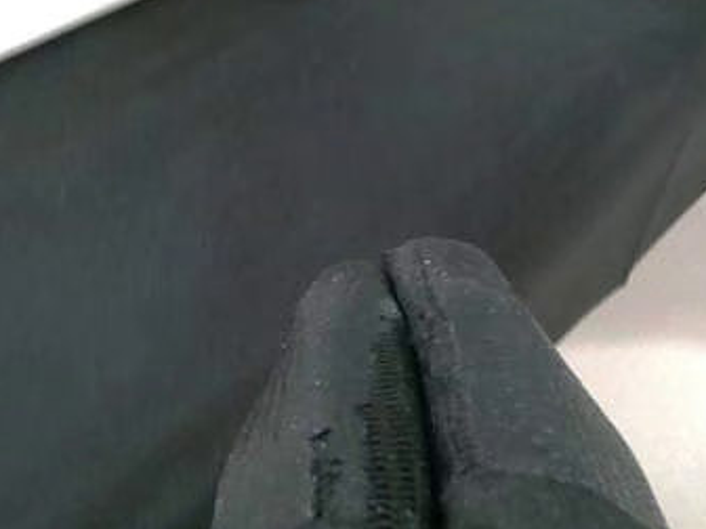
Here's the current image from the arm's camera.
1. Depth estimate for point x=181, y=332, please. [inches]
That's 7.6 in.
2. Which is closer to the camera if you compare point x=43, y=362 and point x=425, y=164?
Point x=43, y=362, I think.
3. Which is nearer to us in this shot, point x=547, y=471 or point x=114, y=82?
point x=547, y=471
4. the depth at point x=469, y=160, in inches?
Its depth is about 9.7 in.
